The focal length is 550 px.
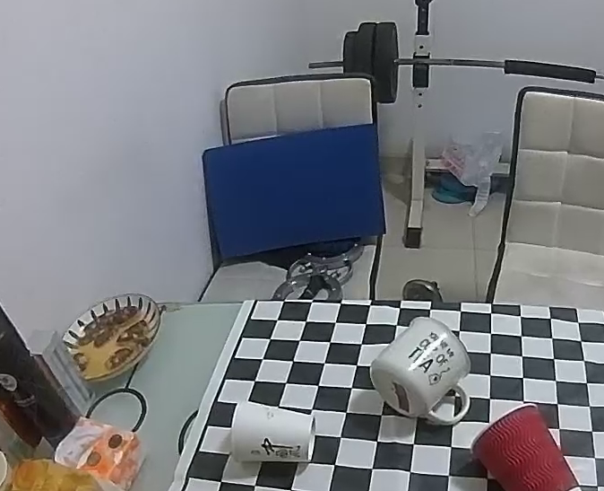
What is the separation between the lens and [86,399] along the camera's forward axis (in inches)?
28.77

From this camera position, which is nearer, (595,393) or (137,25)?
(595,393)

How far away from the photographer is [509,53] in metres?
2.126

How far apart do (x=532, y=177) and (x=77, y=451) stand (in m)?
1.161

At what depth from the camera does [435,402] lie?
1.987 feet

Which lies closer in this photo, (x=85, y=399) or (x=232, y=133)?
(x=85, y=399)

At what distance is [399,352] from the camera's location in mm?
610

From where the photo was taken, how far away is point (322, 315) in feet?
2.627

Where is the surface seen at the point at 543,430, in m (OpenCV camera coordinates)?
(0.246, 0.183, 0.503)

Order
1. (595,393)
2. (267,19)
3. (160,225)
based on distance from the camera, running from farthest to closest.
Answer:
(267,19)
(160,225)
(595,393)

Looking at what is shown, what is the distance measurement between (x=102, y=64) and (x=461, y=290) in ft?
4.628

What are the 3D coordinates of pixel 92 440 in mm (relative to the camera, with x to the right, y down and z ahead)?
(-261, 214, 608)

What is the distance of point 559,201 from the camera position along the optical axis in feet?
4.214

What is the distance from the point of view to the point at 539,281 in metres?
1.243

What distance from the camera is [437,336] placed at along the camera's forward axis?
0.615m

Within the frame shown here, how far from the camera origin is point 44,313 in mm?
801

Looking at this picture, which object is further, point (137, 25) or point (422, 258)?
point (422, 258)

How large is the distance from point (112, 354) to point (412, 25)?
6.119 feet

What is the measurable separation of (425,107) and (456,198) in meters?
0.433

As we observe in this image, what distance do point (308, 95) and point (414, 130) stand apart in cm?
90.2

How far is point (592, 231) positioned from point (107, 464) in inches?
48.34

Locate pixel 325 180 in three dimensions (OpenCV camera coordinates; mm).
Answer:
(56, -167, 1425)

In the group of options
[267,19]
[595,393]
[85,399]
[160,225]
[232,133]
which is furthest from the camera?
[267,19]
